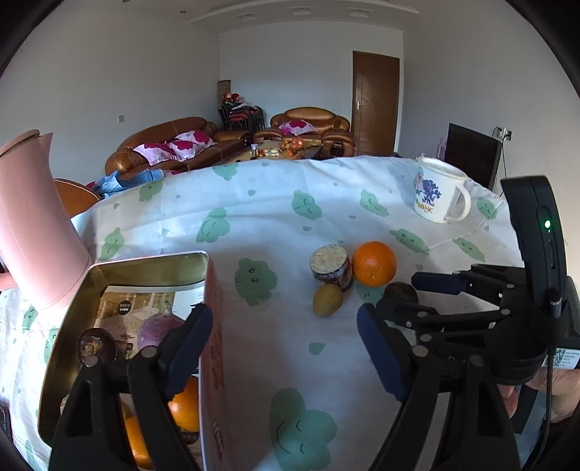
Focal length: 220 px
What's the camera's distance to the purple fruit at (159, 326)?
12 centimeters.
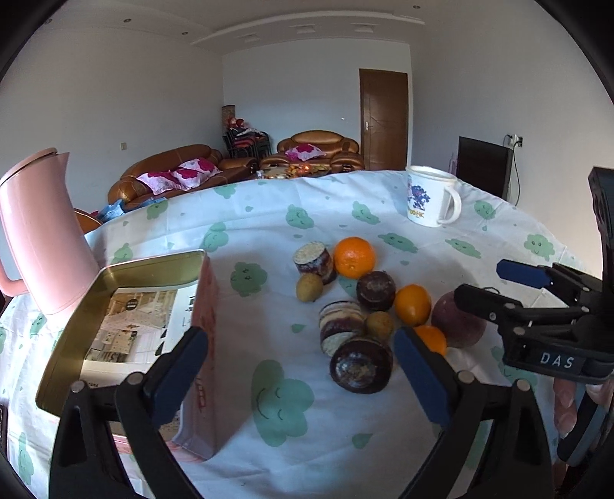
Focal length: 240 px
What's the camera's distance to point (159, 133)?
239 centimeters.
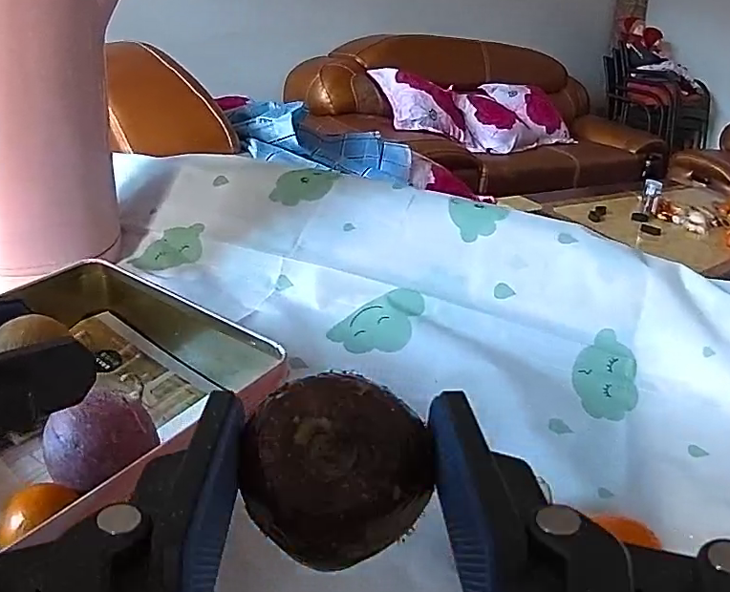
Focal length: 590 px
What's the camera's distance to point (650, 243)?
152 centimeters.
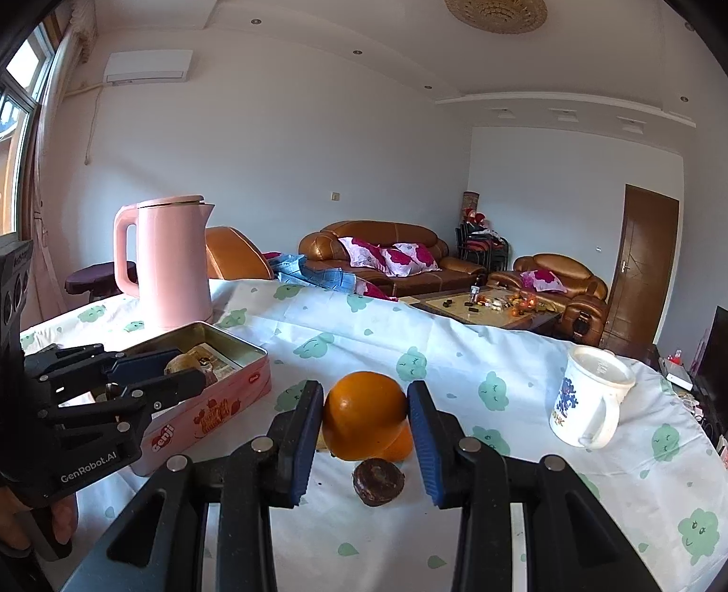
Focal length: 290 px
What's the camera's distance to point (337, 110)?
267 centimeters.
